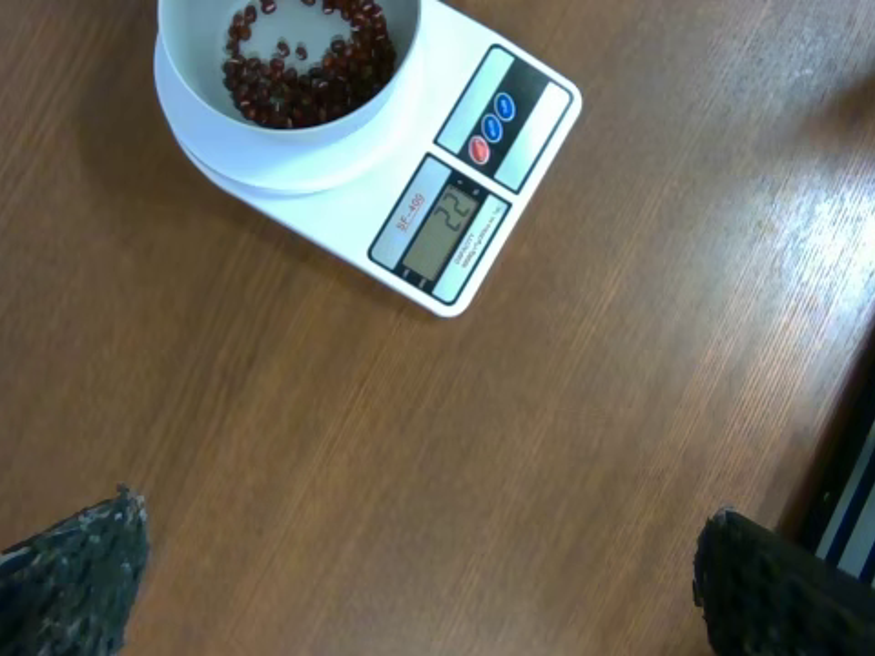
- the bowl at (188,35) forward offset from the jaw tips along the gripper's axis: 0.250 meters
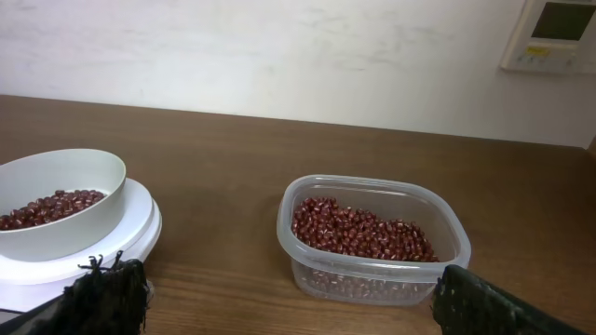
- the bowl at (348,278) forward offset from the jaw tips along the gripper's axis: 0.115 meters
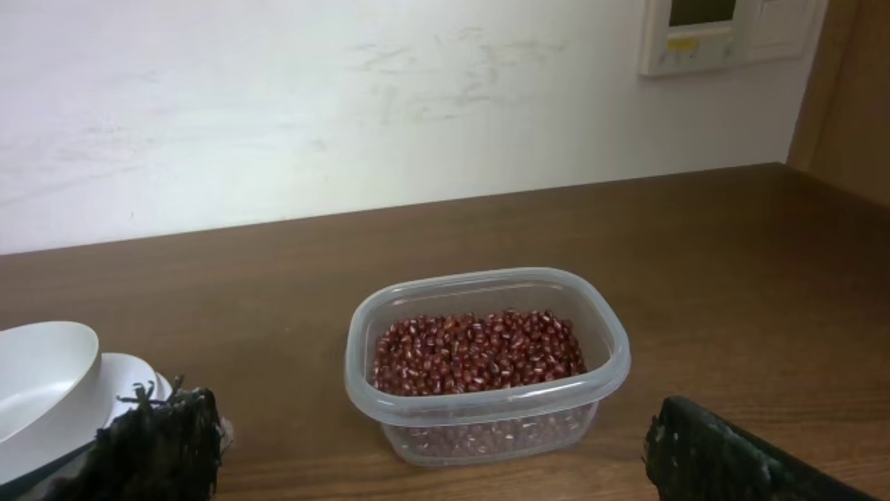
- the round white bowl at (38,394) forward offset from the jaw tips along the gripper's axis: 0.155 meters
